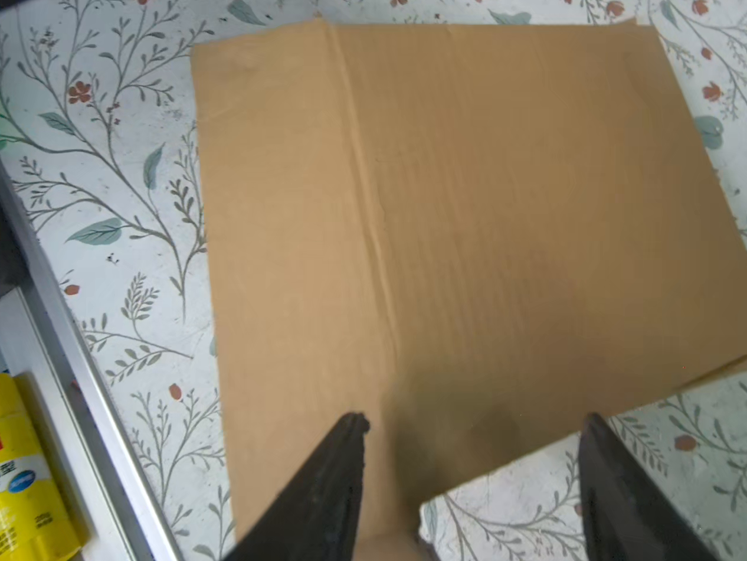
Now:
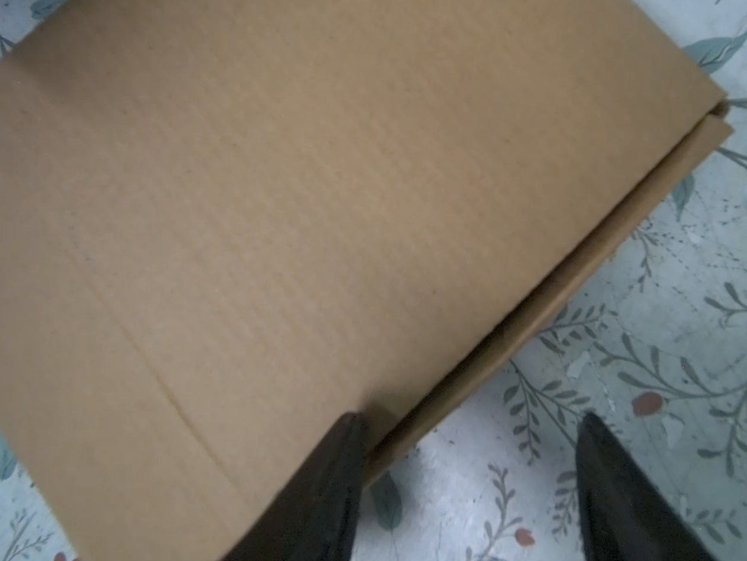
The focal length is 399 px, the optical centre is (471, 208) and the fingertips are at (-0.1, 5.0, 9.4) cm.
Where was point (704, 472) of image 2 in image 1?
[715, 502]
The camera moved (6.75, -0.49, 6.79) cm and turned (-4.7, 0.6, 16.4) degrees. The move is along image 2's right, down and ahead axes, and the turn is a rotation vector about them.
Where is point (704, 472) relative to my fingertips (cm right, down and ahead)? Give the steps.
Match in image 1: (715, 502)
Lens distortion: small, but non-square pixels can throw off triangulation
Depth: about 13.5 cm
Right of the camera: about 7.9 cm
Down from the camera: about 8.4 cm
Offset = (right, down, depth) - fingertips = (7.9, 8.4, 13.5) - (-0.1, 5.0, 9.4) = (8.0, 3.4, 4.1) cm
Between the fingers? no
